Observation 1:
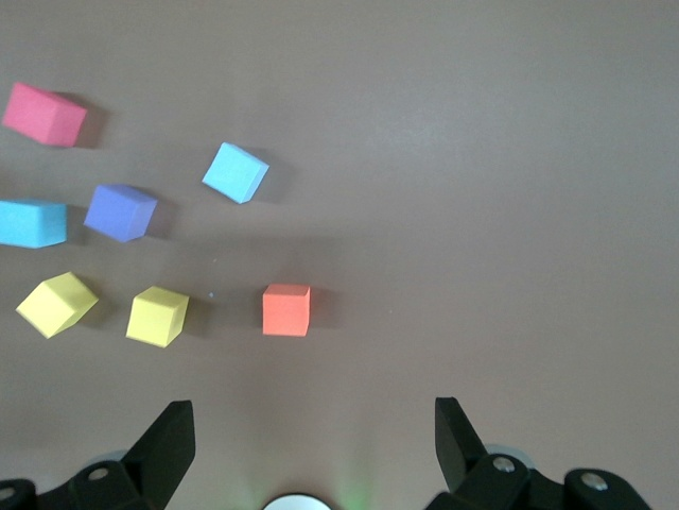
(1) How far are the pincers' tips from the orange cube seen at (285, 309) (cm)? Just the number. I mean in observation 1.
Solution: 43.0
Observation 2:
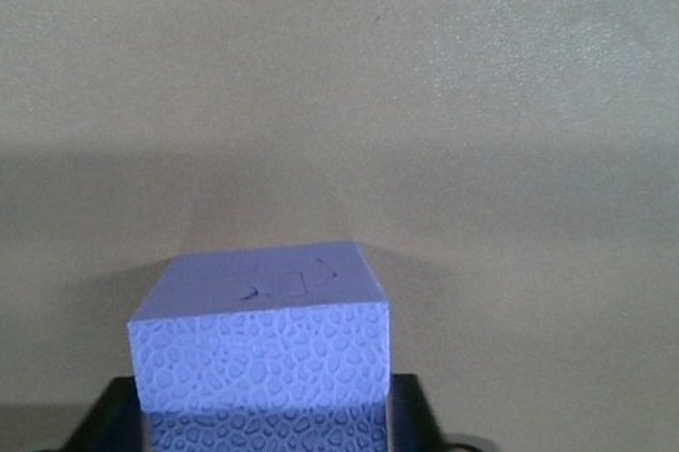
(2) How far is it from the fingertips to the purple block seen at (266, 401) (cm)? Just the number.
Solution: 3.2
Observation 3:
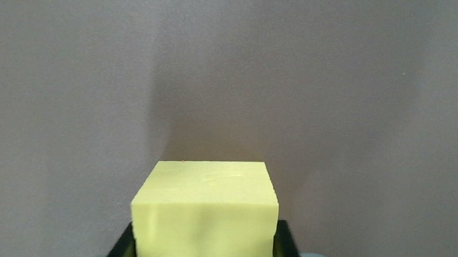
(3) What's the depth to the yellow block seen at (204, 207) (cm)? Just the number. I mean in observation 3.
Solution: 12.9
